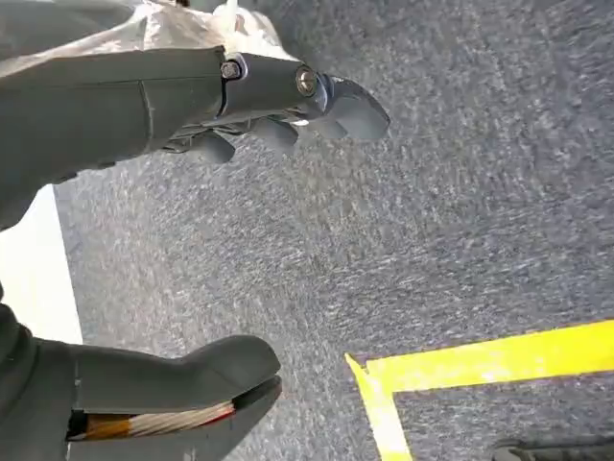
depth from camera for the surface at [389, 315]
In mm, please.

I'd estimate 714 millimeters.

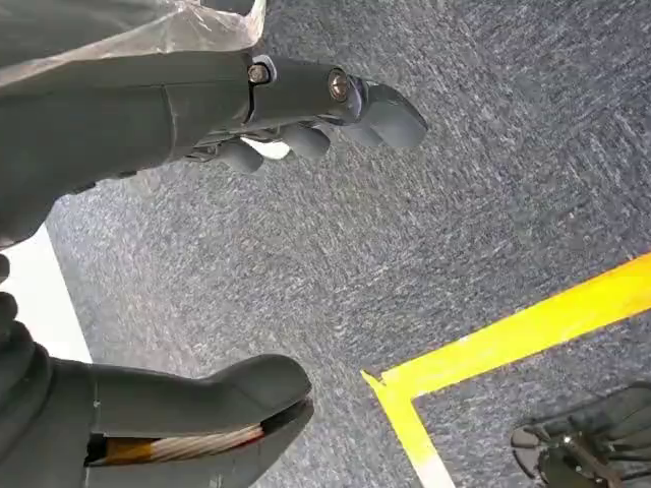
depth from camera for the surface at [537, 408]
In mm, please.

I'd estimate 632 millimeters.

